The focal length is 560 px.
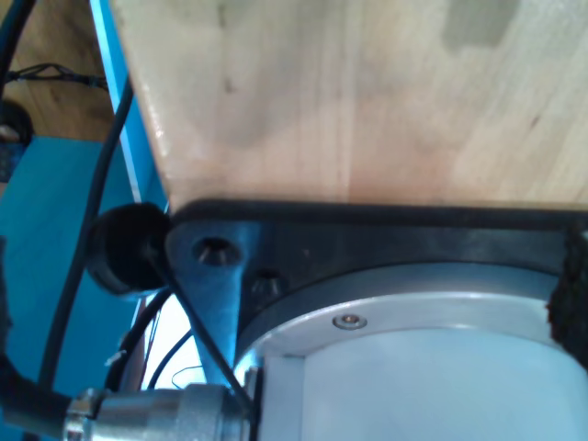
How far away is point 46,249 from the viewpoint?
1189 mm

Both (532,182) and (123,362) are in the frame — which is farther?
(123,362)

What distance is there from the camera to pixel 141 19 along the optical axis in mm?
98

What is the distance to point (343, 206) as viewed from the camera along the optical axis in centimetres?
13.1

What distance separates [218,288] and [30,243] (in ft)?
3.862

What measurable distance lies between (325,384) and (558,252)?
0.209 ft

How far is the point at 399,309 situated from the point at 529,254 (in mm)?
33

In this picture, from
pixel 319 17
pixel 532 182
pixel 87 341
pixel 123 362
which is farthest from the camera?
pixel 87 341

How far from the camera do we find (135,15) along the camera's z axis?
0.318 feet

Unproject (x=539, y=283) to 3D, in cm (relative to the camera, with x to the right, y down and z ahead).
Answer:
(5.7, 1.4, 13.0)

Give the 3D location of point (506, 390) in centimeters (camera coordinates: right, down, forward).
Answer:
(4.9, 3.7, 12.8)

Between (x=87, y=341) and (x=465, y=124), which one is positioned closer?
(x=465, y=124)

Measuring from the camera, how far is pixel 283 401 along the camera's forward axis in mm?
146

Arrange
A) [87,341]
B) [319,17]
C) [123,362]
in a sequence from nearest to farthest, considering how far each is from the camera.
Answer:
[319,17] → [123,362] → [87,341]

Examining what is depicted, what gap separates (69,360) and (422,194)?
1.092 meters

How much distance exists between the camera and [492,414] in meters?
0.123

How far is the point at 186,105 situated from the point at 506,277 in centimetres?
8.0

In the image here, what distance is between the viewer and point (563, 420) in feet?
0.420

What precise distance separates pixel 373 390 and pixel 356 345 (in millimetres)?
13

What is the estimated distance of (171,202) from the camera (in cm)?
13.4

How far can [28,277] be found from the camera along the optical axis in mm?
1152

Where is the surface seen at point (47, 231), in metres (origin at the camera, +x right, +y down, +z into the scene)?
(-0.526, 0.017, 1.213)

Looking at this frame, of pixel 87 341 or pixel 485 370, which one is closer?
pixel 485 370
